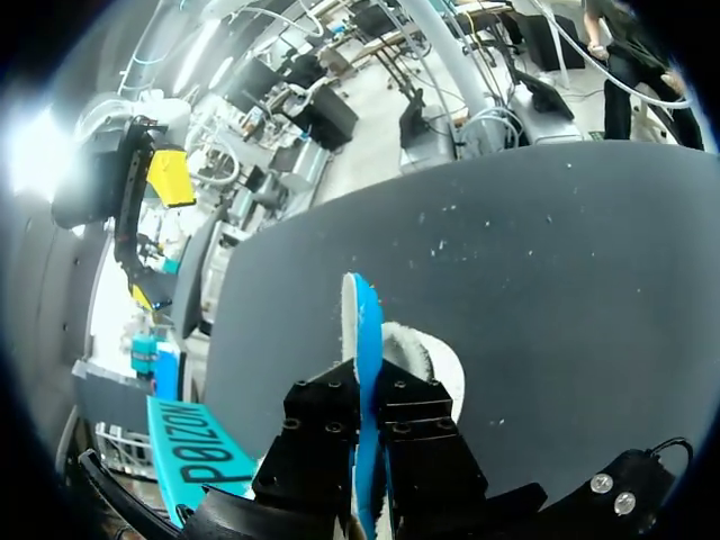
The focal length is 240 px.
In this image, the depth of the spot at pixel (x=525, y=411) is roughly 113 mm.
Depth-wise, of the spot at pixel (x=287, y=93) and the shoe located at (x=426, y=359), the nearer is the shoe located at (x=426, y=359).
Measured from the camera, the spot at pixel (x=243, y=145) is 1579 mm away.
The spot at pixel (x=321, y=314) has a depth from the camera of 256 mm.
Along the optical axis, the spot at pixel (x=306, y=86) lies beyond the spot at pixel (x=388, y=297) by 2751 mm.
From where the picture was taken, the spot at pixel (x=309, y=83) is about 2930 mm away.
